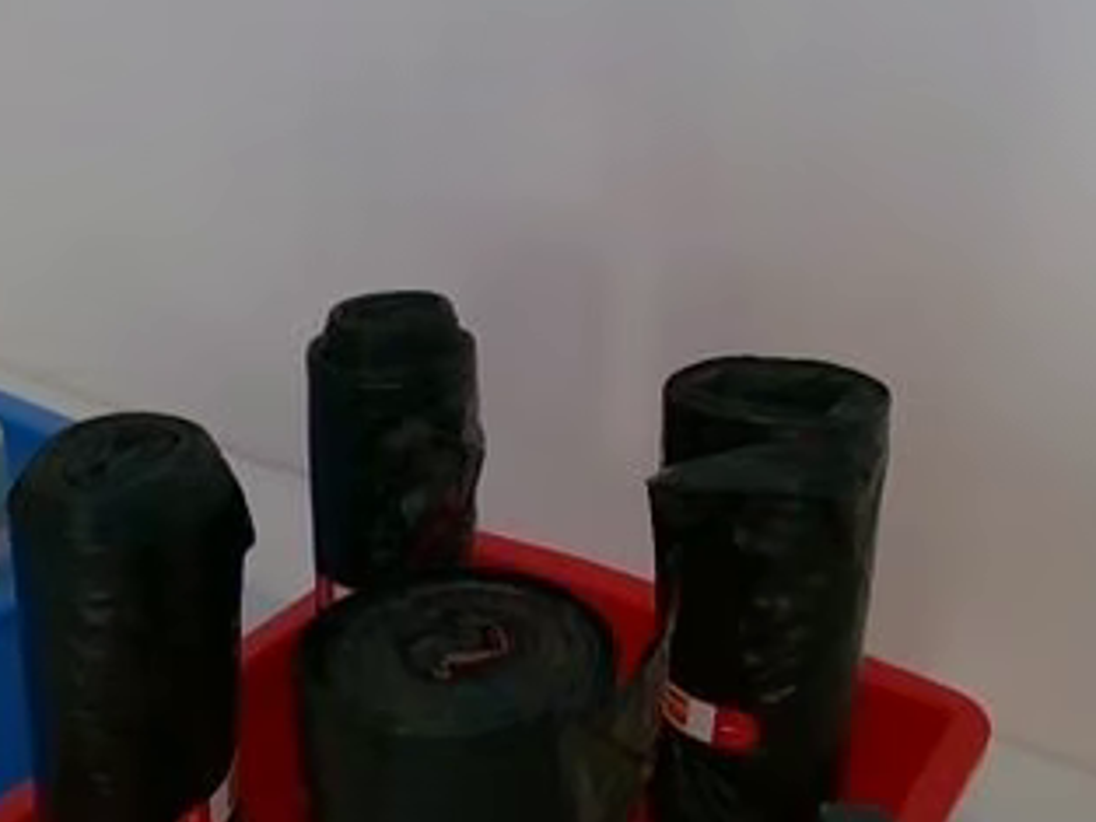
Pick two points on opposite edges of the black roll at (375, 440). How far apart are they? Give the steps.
Actual span ≈ 4.1 cm
Edge pixels: (309, 440), (481, 440)
Apparent span = 481 - 309 = 172 px
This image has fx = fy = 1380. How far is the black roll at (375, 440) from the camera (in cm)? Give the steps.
Distance = focal length × actual span / apparent span = 1380 × 4.1 / 172 = 32.9 cm
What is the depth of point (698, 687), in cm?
30.1
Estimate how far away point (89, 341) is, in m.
0.652
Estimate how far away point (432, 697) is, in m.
0.189
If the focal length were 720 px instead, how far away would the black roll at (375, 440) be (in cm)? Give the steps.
Distance = focal length × actual span / apparent span = 720 × 4.1 / 172 = 17.2 cm
